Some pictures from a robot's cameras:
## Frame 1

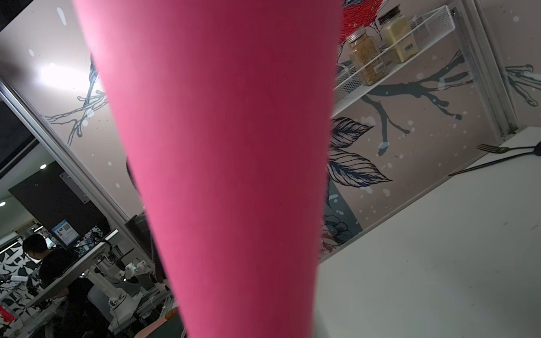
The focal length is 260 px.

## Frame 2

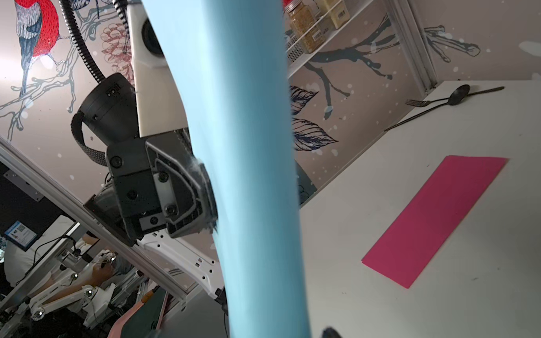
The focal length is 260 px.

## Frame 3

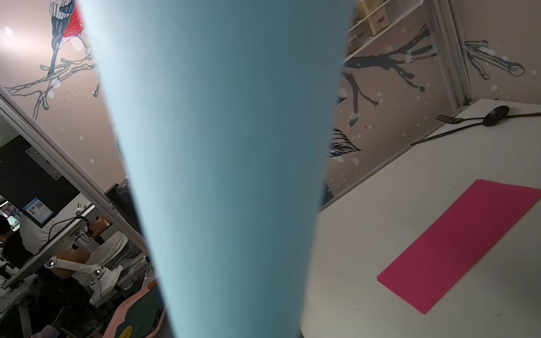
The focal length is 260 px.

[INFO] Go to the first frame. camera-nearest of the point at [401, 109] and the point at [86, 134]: the point at [86, 134]
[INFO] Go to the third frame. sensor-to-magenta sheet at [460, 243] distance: 52.2 centimetres
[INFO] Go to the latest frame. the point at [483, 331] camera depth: 40.3 centimetres
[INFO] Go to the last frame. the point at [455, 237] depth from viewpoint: 53.7 centimetres
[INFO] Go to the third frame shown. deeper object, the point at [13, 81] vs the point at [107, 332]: the point at [107, 332]
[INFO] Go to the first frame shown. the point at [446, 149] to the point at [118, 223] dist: 96.9 centimetres
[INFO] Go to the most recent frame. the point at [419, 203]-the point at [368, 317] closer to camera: the point at [368, 317]
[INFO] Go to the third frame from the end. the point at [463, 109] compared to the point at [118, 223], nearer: the point at [118, 223]
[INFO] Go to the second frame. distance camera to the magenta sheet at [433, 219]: 54.2 centimetres
